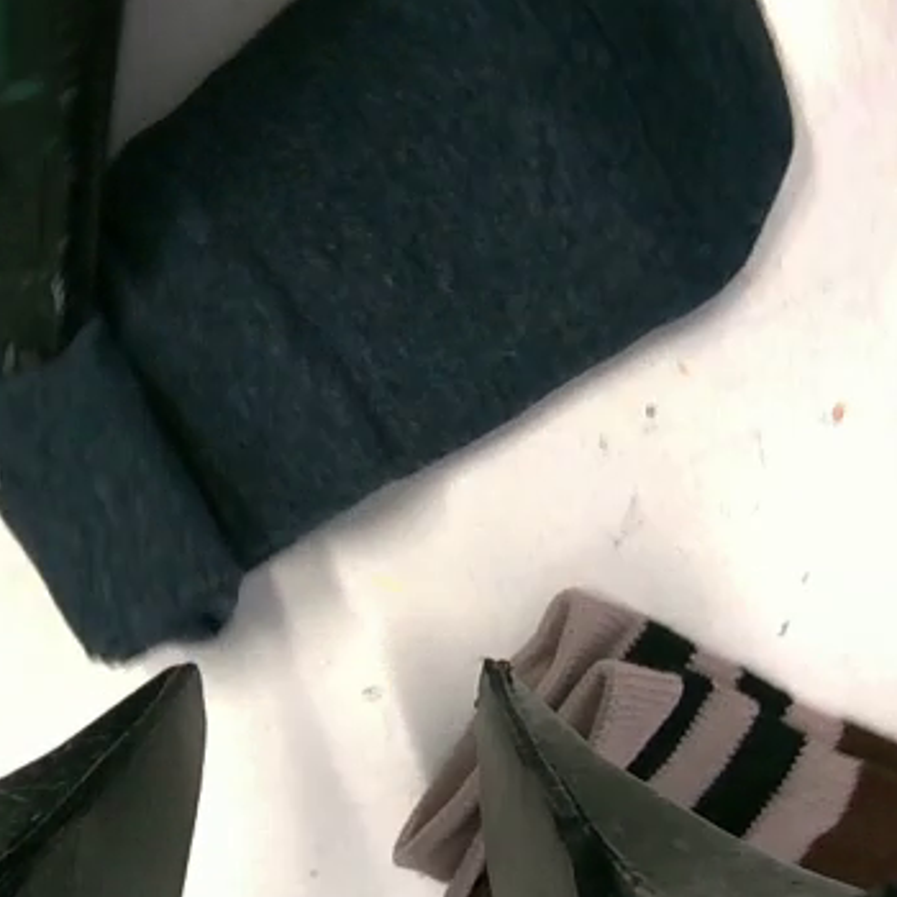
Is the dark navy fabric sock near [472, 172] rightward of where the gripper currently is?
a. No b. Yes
b
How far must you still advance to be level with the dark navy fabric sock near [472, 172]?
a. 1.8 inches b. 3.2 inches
b
